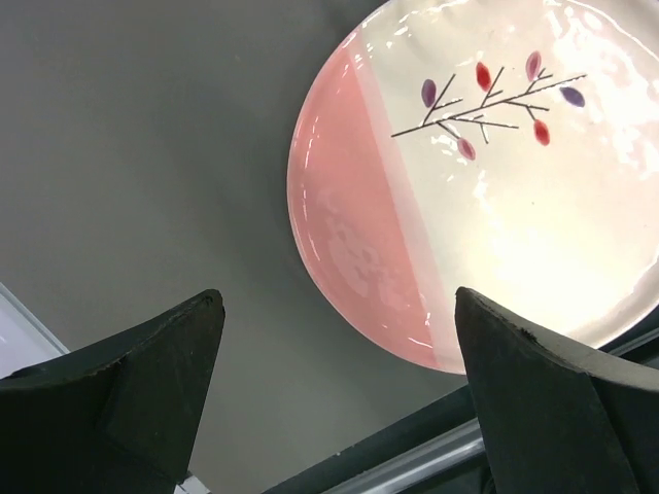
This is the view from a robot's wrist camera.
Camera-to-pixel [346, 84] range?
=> About 0.203 metres.
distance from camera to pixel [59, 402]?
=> About 0.064 metres.
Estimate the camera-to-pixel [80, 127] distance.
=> About 0.246 metres.
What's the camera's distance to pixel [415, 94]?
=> About 0.201 metres.
